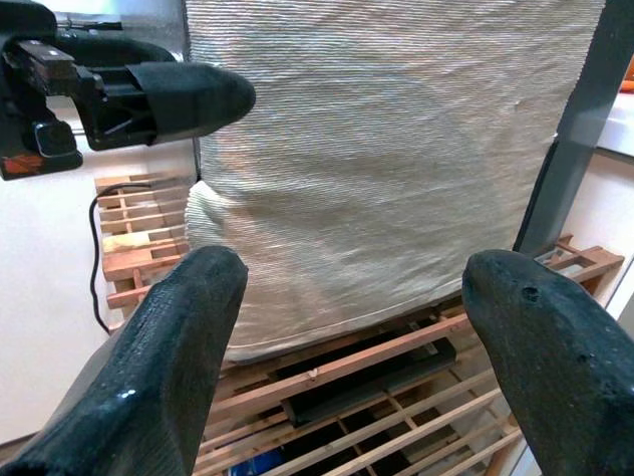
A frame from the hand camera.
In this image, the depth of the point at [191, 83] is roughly 0.150 m.
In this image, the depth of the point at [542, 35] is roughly 0.296 m.
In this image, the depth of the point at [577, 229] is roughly 0.594 m.
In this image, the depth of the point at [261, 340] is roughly 0.310 m.
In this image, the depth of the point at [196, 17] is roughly 0.200 m.
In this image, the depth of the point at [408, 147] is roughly 0.285 m.
